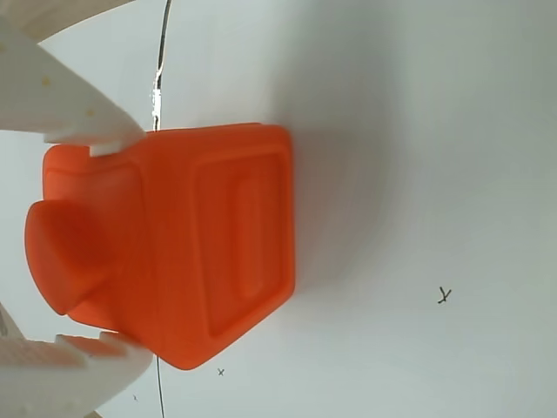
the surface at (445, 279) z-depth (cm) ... 13
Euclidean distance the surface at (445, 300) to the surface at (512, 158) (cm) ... 6
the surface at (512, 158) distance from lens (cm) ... 12
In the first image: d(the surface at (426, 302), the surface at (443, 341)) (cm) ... 2
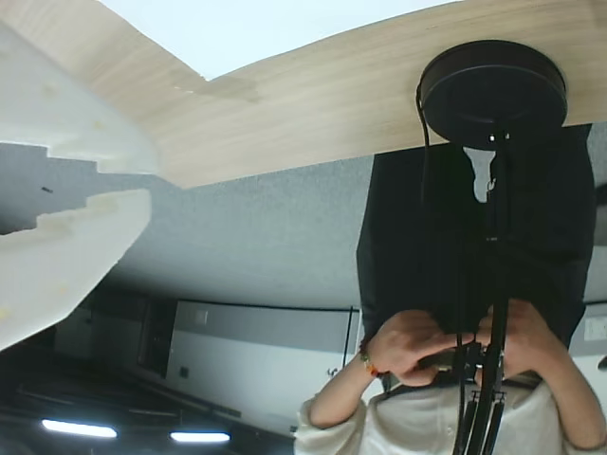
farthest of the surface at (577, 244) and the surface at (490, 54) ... surface at (577, 244)
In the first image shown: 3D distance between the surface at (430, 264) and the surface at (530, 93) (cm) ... 7
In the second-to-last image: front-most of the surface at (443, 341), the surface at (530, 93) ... surface at (530, 93)
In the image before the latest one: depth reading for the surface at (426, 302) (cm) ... 14
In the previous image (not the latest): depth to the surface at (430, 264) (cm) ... 14
